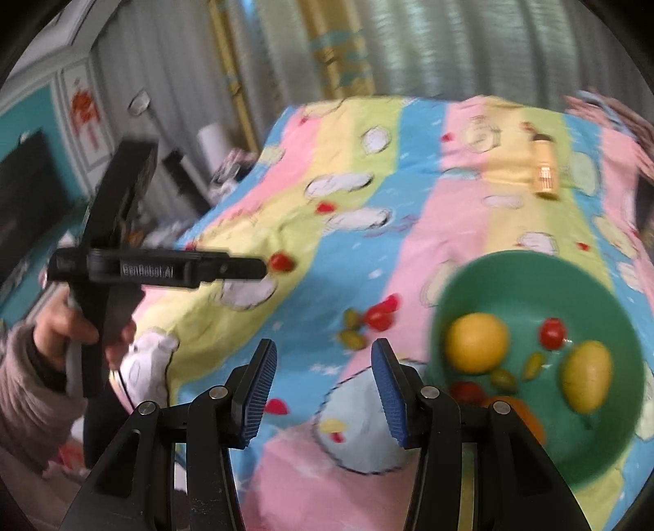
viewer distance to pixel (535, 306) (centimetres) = 18.7
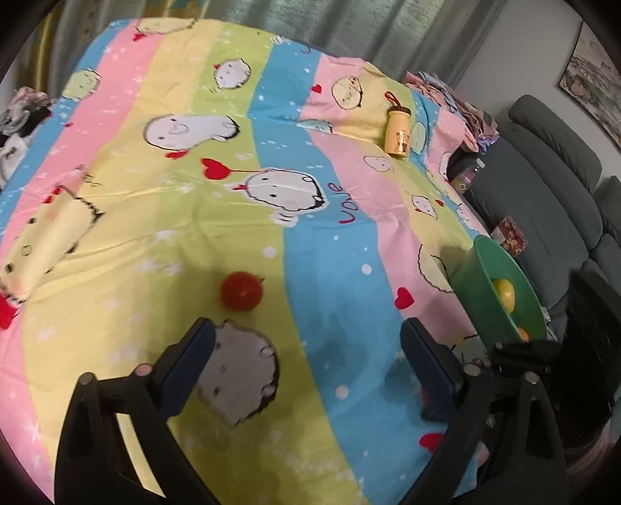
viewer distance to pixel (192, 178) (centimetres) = 22.5
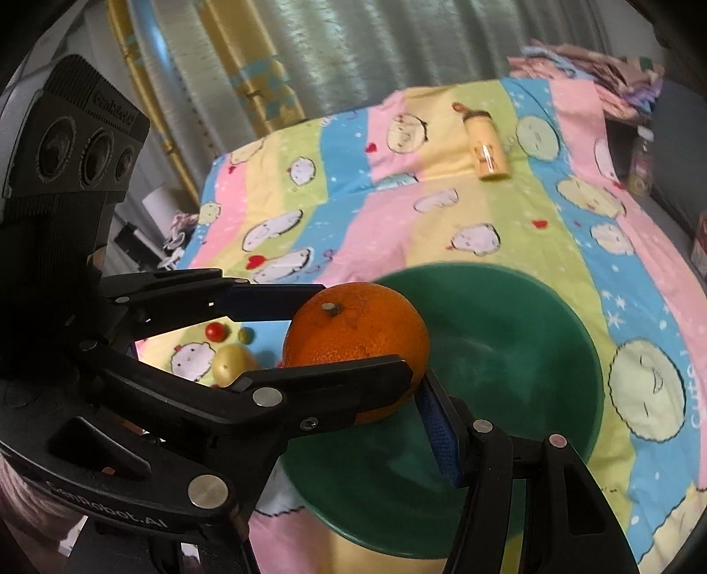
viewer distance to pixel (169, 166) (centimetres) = 106.6
